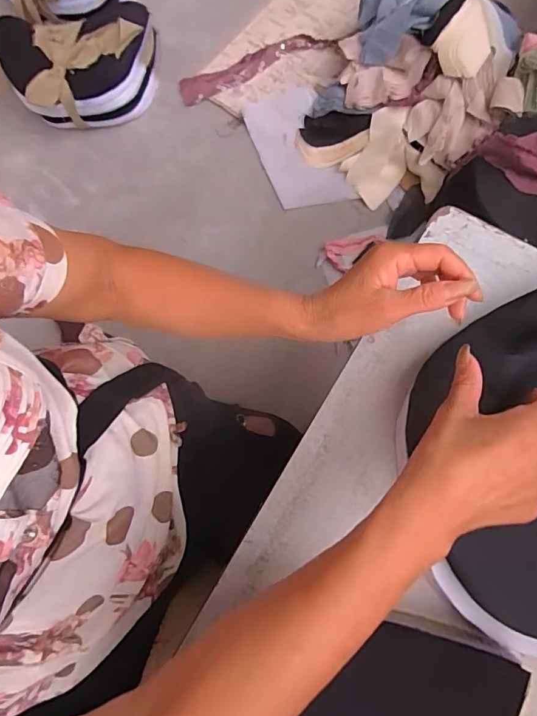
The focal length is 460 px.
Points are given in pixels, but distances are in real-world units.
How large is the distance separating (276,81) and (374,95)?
0.24 metres

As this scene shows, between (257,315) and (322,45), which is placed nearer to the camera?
(257,315)

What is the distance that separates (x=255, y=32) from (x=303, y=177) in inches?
15.01

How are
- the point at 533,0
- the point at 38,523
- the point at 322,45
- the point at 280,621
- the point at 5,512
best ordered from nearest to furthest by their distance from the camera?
the point at 280,621, the point at 5,512, the point at 38,523, the point at 322,45, the point at 533,0

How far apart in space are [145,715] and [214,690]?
0.129ft

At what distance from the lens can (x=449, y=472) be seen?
0.26 m

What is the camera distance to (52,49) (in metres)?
0.86

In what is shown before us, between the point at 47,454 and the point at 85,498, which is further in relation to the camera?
the point at 85,498

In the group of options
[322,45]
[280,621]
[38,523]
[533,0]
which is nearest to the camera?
[280,621]

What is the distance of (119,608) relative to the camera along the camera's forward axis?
1.501 feet

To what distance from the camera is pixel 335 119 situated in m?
0.90

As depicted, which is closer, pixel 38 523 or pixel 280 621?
pixel 280 621

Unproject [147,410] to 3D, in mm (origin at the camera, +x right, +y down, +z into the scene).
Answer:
(-119, 51, 474)

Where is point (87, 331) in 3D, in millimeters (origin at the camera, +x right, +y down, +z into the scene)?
(-191, -31, 505)

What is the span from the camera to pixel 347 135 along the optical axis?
89.9cm

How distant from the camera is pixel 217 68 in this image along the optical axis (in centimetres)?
97.8

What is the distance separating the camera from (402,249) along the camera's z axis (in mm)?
308

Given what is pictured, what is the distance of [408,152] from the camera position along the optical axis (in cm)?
86.1

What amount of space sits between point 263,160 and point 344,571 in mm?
863

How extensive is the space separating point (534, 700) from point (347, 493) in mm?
203

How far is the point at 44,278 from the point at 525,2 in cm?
144.7

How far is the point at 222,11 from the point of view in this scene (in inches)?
40.24

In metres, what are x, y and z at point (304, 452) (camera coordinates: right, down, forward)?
(0.033, 0.080, 0.396)
